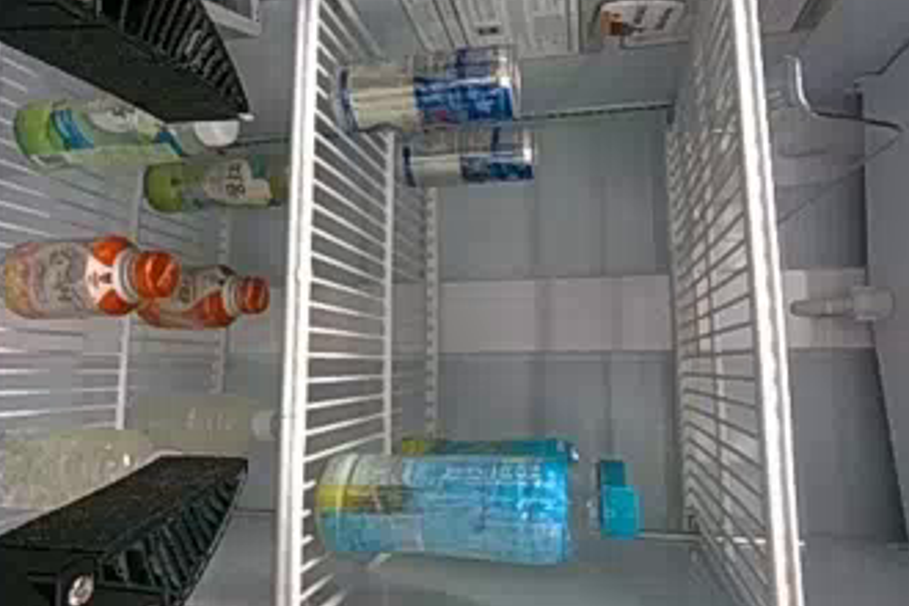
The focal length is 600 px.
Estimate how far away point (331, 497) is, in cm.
38.5
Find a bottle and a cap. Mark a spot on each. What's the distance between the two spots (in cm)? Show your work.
Bottle: pixel (64, 279), depth ~ 45.3 cm
Cap: pixel (155, 265), depth ~ 46.6 cm
Difference across the image ~ 6.4 cm
Depth difference = 46.6 - 45.3 = 1.3 cm
Distance = sqrt(difference across the image**2 + depth difference**2) = sqrt(6.4**2 + 1.3**2) = 6.5 cm
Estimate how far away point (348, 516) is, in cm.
38.0
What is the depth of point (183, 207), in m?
0.639
